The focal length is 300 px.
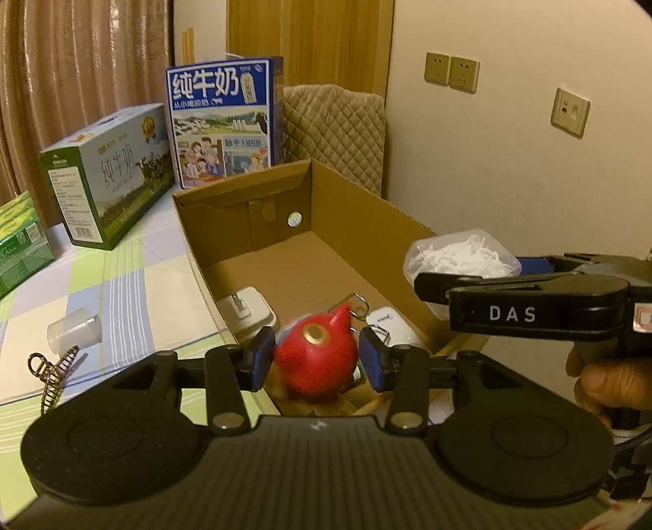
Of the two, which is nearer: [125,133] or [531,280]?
[531,280]

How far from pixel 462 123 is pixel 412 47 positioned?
27.2 centimetres

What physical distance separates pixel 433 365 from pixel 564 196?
67.1cm

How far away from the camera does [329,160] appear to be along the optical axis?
0.768m

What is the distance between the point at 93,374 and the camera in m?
0.268

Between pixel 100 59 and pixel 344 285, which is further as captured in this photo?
pixel 100 59

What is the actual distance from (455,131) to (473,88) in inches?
5.19

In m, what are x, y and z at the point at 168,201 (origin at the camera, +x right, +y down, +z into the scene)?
(-0.319, -0.122, 0.580)

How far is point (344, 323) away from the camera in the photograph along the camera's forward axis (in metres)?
0.137

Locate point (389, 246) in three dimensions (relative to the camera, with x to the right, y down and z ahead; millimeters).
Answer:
(83, -15, 350)

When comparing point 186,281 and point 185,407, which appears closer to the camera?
point 185,407

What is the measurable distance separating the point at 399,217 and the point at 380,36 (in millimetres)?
707

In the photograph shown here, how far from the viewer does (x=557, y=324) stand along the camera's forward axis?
0.281 feet

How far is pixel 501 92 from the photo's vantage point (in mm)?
536

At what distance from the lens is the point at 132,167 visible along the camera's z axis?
18.55 inches

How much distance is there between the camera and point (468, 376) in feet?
0.250

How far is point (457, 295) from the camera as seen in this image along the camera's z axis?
11.8cm
